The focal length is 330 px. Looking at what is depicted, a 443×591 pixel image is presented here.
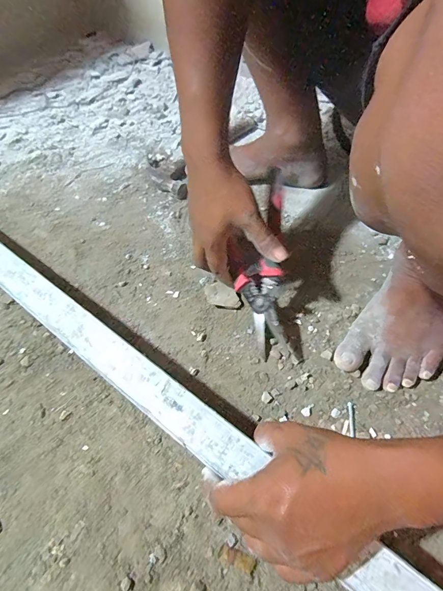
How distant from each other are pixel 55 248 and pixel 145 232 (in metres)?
0.130

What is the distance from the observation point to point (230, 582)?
26.7cm

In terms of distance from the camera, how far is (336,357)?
0.371 meters

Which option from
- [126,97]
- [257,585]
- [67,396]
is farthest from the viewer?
[126,97]

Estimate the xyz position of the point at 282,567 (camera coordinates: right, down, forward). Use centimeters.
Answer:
(4.2, 18.6, 22.6)

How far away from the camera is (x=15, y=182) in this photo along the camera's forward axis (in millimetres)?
560

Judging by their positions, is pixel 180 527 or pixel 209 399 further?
pixel 209 399

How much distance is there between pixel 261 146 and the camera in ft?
1.645

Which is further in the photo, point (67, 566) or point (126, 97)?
point (126, 97)

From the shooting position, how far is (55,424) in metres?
0.336

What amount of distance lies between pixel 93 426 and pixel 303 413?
21.4 cm

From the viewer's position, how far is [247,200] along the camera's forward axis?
327 mm

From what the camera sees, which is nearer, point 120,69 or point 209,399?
point 209,399

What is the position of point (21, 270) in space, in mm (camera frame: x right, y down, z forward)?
(-231, -29, 383)

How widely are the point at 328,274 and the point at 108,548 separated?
386 millimetres

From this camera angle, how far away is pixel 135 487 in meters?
0.305

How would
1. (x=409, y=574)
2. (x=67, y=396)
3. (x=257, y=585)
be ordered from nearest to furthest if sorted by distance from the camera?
1. (x=409, y=574)
2. (x=257, y=585)
3. (x=67, y=396)

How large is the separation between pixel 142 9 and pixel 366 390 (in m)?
1.006

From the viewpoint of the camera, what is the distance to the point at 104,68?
80.2 centimetres

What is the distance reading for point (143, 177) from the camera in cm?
56.7

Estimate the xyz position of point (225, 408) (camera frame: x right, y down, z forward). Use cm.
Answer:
(0.5, 11.8, 34.7)

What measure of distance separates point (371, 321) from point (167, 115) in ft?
1.877

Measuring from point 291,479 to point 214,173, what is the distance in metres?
0.260
